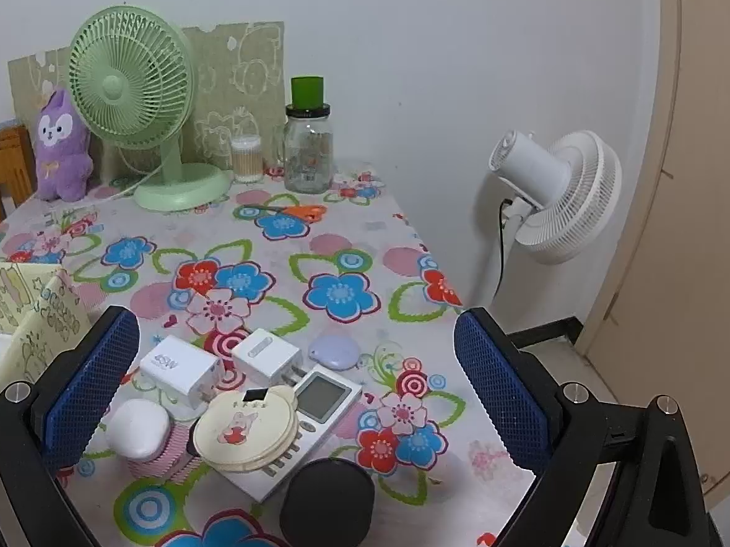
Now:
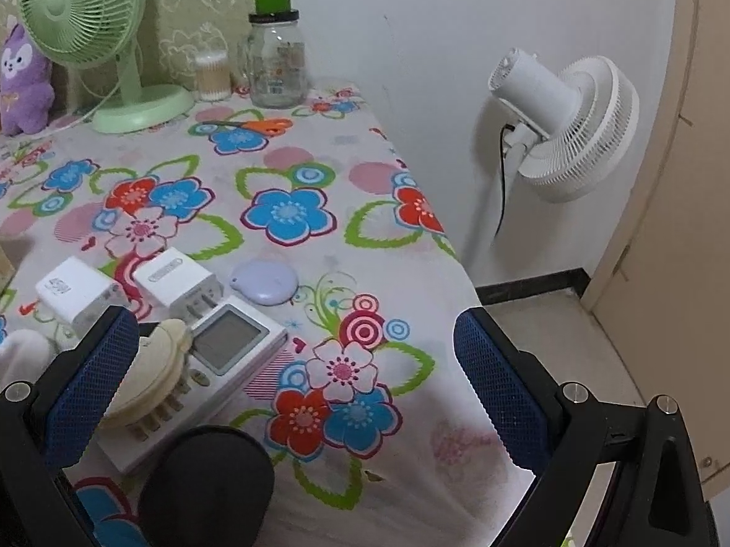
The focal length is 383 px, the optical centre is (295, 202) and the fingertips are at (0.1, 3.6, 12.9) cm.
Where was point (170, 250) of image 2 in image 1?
[259, 330]
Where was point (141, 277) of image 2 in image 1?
[240, 353]
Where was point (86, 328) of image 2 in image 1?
[196, 396]
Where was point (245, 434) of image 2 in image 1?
[350, 462]
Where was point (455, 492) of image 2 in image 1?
[489, 487]
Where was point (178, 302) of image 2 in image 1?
[276, 372]
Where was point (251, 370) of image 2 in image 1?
[340, 418]
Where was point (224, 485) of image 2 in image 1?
[340, 497]
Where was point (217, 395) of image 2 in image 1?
[321, 437]
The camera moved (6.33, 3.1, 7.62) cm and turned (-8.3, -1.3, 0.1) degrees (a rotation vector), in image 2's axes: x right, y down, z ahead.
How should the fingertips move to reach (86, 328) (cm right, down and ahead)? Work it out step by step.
In image 1: (196, 396)
Lens distortion: too large to triangulate
Estimated depth ≈ 21.1 cm
Right of the camera ≈ -13.4 cm
Down from the camera ≈ 8.2 cm
From the fingertips = (right, down, depth) - fingertips = (-13.4, 8.2, 21.1) - (0.1, 3.6, 12.9) = (-13.5, 4.6, 8.2) cm
Between the fingers? no
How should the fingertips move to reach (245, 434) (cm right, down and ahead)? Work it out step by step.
In image 1: (350, 462)
Lens distortion: too large to triangulate
Estimated depth ≈ 15.2 cm
Right of the camera ≈ -2.3 cm
Down from the camera ≈ 10.7 cm
From the fingertips = (right, down, depth) - fingertips = (-2.3, 10.7, 15.2) - (0.1, 3.6, 12.9) = (-2.4, 7.1, 2.3) cm
Between the fingers? no
